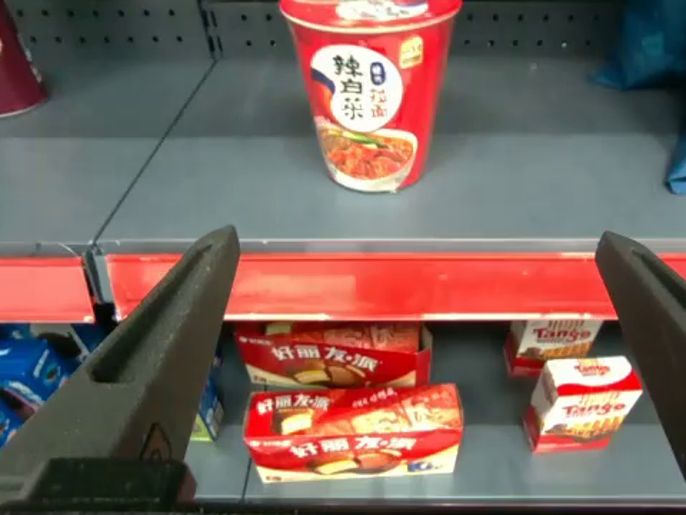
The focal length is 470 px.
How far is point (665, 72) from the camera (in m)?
0.413
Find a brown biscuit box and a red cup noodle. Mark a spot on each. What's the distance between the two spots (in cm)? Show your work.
Brown biscuit box: at (309, 355), depth ≈ 60.8 cm
Red cup noodle: at (372, 43), depth ≈ 23.7 cm
Gap across the image ≈ 25.2 cm
Depth gap = 60.8 - 23.7 = 37.1 cm
Total distance = sqrt(gap across the image^2 + depth gap^2) = sqrt(25.2^2 + 37.1^2) = 44.8 cm
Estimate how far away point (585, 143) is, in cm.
36.0
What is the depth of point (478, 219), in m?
0.291
